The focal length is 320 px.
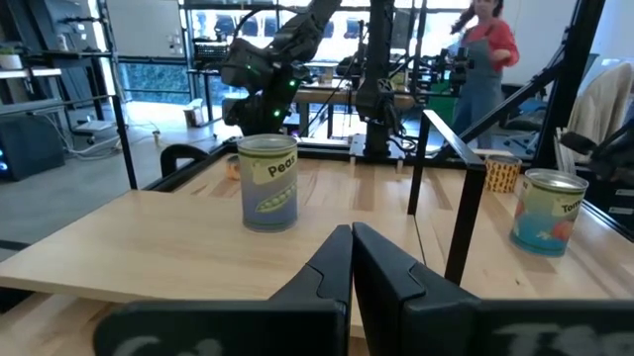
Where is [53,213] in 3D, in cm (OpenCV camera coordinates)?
(-177.9, 20.8, 212.2)

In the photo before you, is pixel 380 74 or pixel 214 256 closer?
pixel 214 256

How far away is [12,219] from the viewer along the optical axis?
2.04 meters

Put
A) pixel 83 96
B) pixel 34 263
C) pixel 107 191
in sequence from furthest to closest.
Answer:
pixel 83 96, pixel 107 191, pixel 34 263

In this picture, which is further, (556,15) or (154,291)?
(556,15)

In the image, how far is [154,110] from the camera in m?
4.28

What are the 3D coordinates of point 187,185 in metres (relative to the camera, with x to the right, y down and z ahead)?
(-0.242, 0.006, 0.585)

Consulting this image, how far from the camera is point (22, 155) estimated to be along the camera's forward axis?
2.66 meters

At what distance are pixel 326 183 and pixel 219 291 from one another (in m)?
0.37

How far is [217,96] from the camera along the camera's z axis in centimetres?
393.6

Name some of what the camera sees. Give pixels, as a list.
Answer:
- table (332, 220)

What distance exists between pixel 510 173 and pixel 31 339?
2.308ft

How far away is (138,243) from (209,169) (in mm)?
337

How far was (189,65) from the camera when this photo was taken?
12.706 feet

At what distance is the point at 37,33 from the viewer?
3.18 meters

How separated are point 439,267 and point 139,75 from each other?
4598 mm

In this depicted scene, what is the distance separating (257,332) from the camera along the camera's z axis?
0.04m

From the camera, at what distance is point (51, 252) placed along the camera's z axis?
31.7 centimetres
